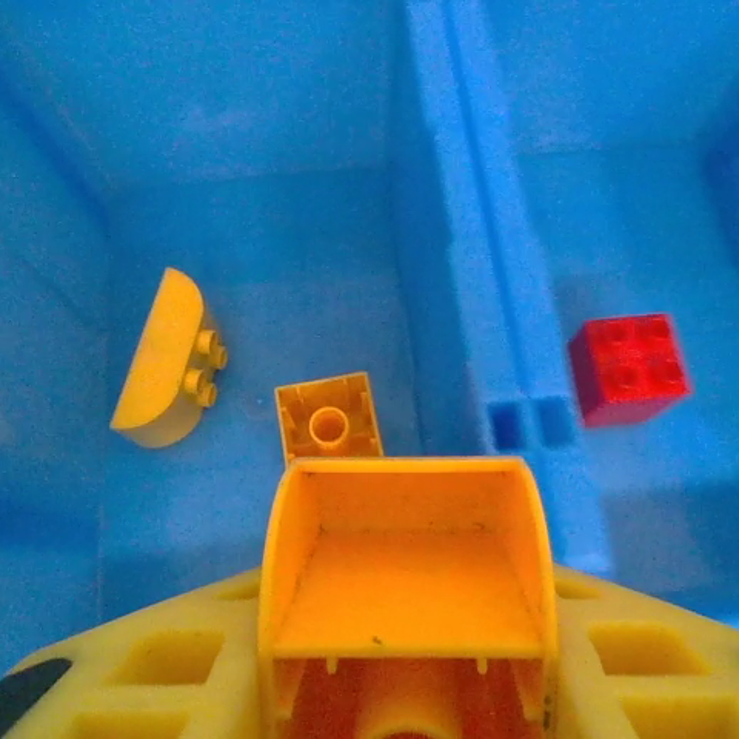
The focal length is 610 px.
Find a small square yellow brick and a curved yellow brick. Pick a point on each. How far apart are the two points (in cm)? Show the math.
Small square yellow brick: pixel (328, 421), depth ≈ 20.3 cm
Curved yellow brick: pixel (173, 357), depth ≈ 21.7 cm
Gap in the image plane ≈ 6.1 cm
Depth gap = 21.7 - 20.3 = 1.4 cm
Straight-line distance = √(gap in the image plane² + depth gap²) = √(6.1² + 1.4²) = 6.3 cm
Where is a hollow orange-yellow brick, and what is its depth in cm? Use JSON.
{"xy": [408, 556], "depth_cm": 8.3}
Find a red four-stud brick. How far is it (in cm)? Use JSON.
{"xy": [631, 367], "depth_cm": 21.6}
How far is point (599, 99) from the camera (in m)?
0.274
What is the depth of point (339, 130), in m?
0.256
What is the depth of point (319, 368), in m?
0.252
